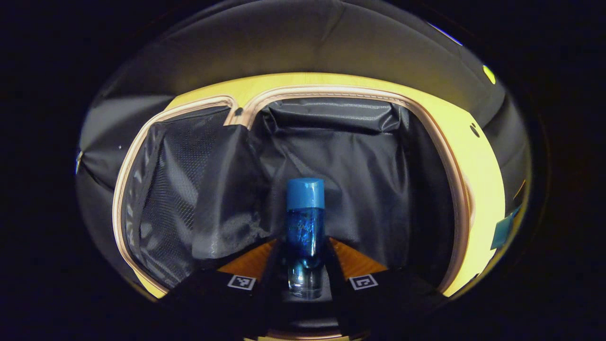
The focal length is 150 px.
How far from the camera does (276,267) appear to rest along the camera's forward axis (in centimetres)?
10.0

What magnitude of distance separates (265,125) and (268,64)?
0.664ft

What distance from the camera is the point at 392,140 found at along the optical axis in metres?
0.200

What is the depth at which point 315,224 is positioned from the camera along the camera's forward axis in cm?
13.5

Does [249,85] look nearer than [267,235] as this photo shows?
No

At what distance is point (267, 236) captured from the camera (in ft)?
0.503

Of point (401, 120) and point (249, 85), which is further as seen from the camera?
point (249, 85)

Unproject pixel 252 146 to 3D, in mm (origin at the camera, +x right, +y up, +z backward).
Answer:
(-56, 36, -163)

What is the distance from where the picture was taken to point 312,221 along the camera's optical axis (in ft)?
0.446

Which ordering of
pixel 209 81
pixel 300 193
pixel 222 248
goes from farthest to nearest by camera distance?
1. pixel 209 81
2. pixel 300 193
3. pixel 222 248

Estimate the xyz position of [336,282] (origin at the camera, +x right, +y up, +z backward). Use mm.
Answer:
(23, -81, -74)

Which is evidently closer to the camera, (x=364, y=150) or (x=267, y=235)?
(x=267, y=235)

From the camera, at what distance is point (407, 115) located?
16.5 cm

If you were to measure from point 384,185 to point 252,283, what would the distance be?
194mm

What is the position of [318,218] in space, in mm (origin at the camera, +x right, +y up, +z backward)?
(16, -48, -139)

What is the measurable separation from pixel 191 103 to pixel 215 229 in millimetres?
229

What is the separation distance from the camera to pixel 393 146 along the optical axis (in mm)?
198

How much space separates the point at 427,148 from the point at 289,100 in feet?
0.637

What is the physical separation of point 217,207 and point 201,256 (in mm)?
55

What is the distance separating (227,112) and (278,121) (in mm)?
82

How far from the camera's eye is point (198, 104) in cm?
17.8

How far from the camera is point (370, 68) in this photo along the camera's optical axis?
23.0 cm

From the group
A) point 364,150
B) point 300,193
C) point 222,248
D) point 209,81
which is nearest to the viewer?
point 222,248
